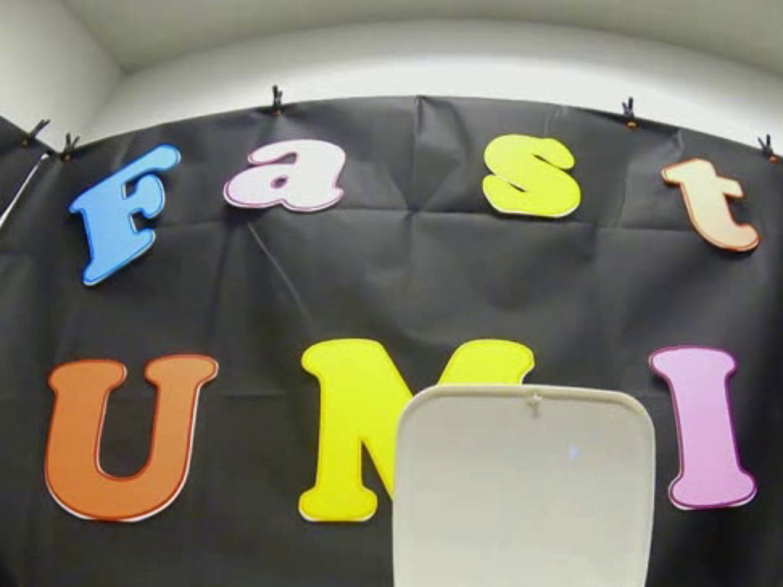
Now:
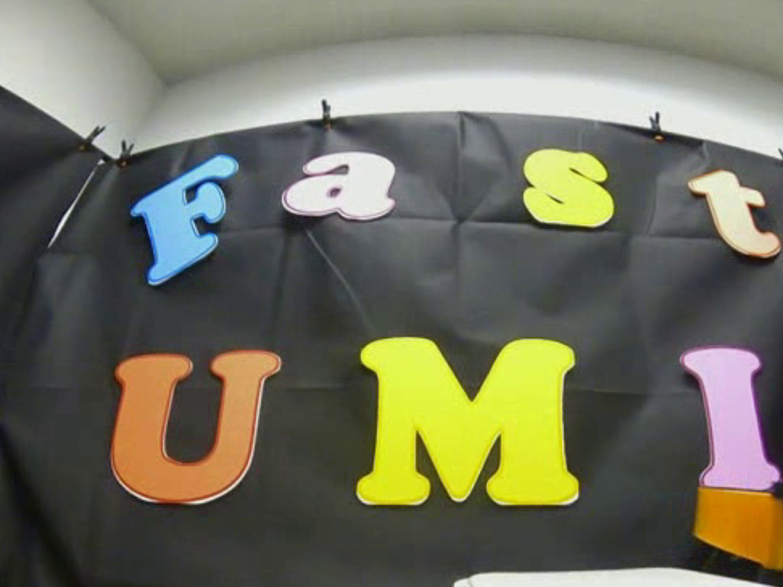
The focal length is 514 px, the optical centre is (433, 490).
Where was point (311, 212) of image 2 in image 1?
[254, 204]
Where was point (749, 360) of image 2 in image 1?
[723, 361]
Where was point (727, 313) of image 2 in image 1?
[700, 310]
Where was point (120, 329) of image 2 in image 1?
[54, 334]
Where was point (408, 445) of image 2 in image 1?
[353, 456]
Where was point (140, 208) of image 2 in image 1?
[79, 204]
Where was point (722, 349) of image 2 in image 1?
[694, 349]
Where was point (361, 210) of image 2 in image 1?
[307, 201]
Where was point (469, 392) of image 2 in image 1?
[419, 397]
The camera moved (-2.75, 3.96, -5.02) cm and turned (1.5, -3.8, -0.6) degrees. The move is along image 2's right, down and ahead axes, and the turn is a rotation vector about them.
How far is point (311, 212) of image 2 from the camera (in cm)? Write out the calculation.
Same point in image 1: (254, 204)
Lens distortion: too large to triangulate
Depth by eye ≈ 78.9 cm
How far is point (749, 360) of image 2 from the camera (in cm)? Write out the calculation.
Same point in image 1: (723, 361)
Lens distortion: too large to triangulate
Depth by eye ≈ 73.7 cm
